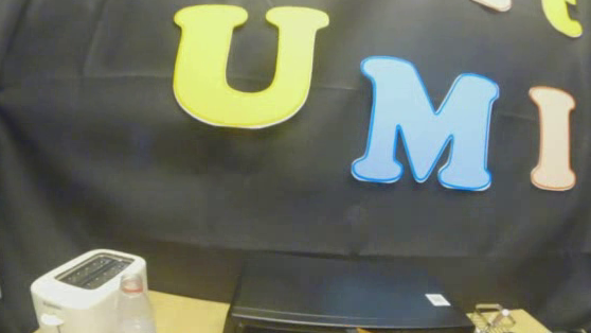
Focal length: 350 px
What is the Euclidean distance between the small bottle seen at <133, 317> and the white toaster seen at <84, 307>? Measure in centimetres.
I'd say 7.9 cm.
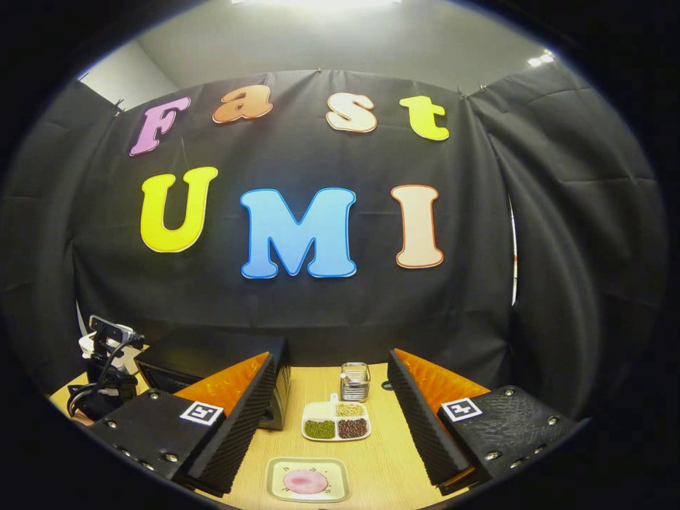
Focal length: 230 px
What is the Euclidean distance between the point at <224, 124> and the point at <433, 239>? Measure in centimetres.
I'd say 96.1 cm.
